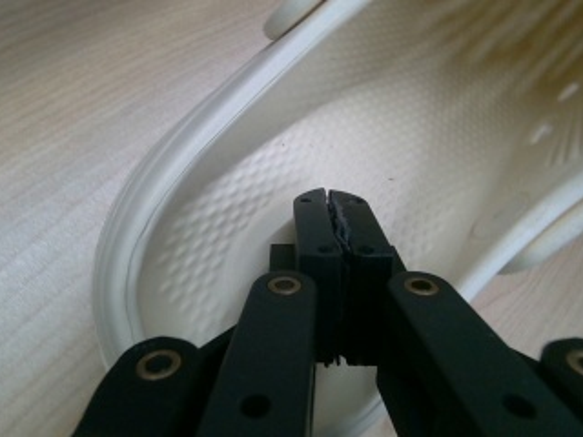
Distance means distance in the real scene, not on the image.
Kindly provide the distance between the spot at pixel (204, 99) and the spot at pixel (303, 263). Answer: Close to 83 mm.
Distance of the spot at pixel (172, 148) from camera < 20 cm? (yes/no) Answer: Yes
